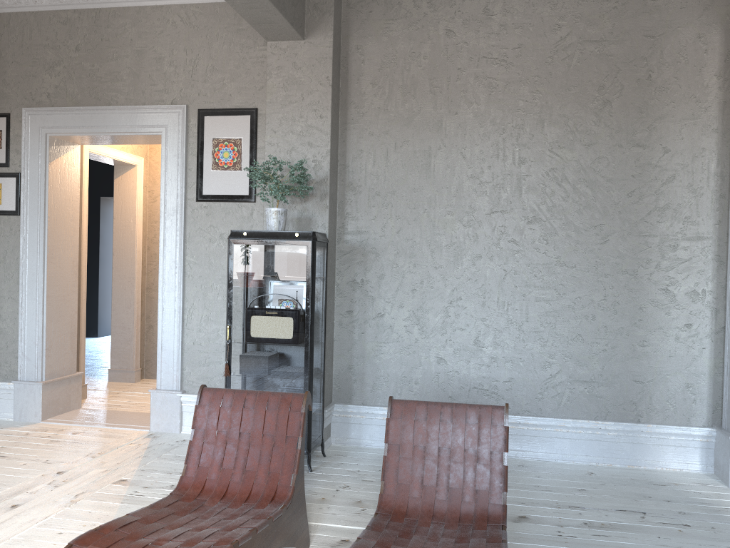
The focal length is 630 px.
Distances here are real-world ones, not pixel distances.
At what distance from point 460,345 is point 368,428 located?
0.87m

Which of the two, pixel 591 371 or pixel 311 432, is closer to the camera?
pixel 311 432

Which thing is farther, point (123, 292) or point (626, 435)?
point (123, 292)

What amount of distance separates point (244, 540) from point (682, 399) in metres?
3.08

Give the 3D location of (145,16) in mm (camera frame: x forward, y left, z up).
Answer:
(4680, 1832, 1905)

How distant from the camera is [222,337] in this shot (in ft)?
15.1

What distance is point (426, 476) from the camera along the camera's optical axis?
8.32 feet

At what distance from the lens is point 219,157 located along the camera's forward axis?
4584 millimetres

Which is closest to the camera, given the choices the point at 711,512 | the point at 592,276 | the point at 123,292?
the point at 711,512

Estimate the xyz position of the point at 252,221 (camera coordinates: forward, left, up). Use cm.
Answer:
(455, 101, 38)

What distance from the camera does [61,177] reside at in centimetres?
499

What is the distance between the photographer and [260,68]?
453cm

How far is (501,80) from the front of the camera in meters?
4.24

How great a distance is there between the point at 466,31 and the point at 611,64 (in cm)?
98

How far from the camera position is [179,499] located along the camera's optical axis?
253cm

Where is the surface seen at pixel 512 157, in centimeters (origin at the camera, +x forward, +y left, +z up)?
(424, -80, 78)

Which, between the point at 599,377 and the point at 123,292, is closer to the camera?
the point at 599,377

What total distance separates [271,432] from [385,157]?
7.53ft

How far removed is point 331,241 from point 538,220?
141 centimetres

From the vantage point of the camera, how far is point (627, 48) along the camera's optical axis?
162 inches

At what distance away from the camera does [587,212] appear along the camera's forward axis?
13.6 feet

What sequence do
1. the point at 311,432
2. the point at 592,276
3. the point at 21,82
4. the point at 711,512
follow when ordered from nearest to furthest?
the point at 711,512
the point at 311,432
the point at 592,276
the point at 21,82

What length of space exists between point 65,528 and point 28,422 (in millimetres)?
2221
